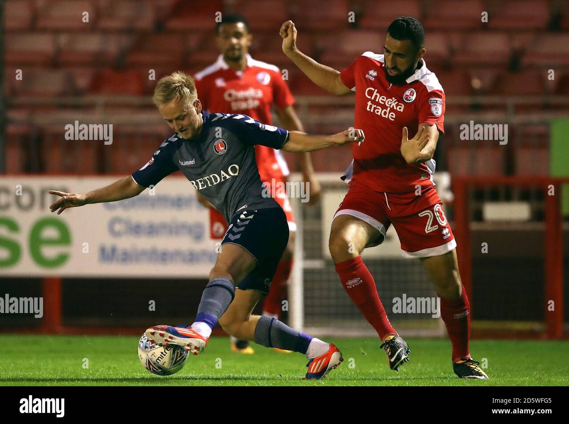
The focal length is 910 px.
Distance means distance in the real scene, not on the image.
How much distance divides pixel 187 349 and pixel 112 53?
9428mm

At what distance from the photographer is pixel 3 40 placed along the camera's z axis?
10065 mm

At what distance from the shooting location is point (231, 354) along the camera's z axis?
719 cm

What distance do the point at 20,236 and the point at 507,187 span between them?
4712 mm

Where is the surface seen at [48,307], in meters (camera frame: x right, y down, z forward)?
(-2.31, 0.93, 8.89)

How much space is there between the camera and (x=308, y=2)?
1386cm

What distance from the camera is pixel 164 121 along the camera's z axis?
10.4 metres

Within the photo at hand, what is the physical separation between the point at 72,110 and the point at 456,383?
7.86 metres

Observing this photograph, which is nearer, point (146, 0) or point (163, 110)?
point (163, 110)

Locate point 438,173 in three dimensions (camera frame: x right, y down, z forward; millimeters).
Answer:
(1446, -361, 8514)

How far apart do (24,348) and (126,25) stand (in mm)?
7389

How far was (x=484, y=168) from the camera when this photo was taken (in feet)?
34.5

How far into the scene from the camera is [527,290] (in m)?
8.77

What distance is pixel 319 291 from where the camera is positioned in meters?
8.77

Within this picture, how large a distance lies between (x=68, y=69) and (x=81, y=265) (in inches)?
196

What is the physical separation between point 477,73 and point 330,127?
3.11m

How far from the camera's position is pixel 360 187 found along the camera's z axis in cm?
553

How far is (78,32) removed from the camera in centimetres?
1363

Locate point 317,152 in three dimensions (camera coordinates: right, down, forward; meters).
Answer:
(0.38, -0.69, 10.54)
